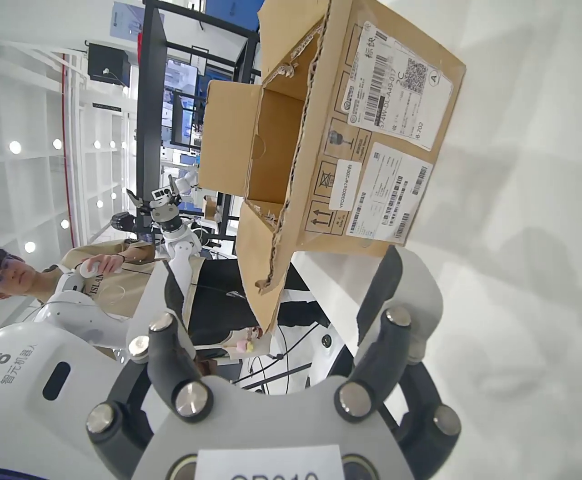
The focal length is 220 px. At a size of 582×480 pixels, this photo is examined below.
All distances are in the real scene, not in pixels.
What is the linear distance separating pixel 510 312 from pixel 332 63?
0.265 metres

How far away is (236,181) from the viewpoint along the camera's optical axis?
0.506 metres

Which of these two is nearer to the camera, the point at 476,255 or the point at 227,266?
the point at 476,255

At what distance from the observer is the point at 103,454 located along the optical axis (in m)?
0.060

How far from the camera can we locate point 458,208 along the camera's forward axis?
0.231 m

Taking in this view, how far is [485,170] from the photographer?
20.8 cm

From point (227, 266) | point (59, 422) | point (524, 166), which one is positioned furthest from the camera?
point (227, 266)

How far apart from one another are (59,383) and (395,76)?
0.614 m

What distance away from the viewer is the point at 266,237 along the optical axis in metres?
0.307

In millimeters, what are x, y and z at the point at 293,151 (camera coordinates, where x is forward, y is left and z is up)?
(502, -17, 202)

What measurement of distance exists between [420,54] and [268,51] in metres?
0.274

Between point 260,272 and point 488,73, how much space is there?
0.344 m

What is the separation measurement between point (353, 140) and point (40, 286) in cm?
105.9

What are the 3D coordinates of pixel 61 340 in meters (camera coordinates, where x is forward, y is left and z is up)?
(0.364, 0.393, -0.175)

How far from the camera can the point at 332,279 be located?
437 mm

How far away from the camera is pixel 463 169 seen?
228 mm

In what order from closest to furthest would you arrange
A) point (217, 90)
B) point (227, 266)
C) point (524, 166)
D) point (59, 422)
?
point (524, 166) < point (59, 422) < point (217, 90) < point (227, 266)

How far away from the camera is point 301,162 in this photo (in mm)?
197

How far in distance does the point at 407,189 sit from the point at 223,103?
1.378 ft

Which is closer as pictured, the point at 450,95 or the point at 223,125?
the point at 450,95

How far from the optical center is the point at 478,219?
21.3 centimetres

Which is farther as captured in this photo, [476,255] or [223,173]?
[223,173]

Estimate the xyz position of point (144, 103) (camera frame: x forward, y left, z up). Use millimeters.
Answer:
(727, 486, 469)
